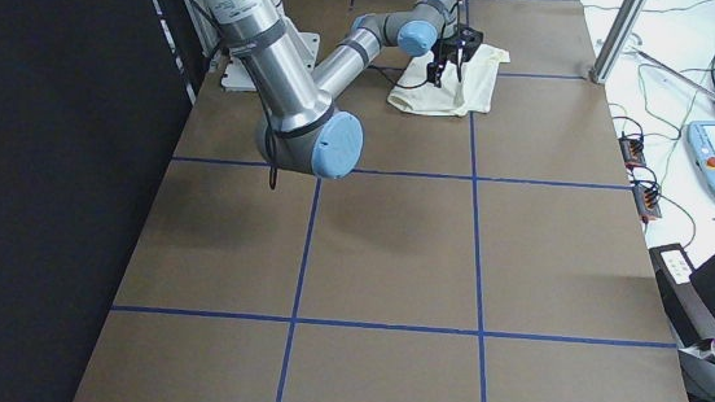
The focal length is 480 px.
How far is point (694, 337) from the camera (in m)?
1.069
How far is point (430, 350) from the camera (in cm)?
98.5
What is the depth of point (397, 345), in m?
0.989
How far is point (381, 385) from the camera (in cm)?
94.8
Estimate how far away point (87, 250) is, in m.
1.009
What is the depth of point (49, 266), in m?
0.899
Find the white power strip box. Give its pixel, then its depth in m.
(679, 267), 1.131 m
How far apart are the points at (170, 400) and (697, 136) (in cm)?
153.4
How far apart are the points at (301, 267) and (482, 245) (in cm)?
42.3
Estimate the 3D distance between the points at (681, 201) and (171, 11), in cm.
148.7
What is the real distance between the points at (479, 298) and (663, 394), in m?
0.390
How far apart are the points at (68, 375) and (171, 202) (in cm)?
42.0
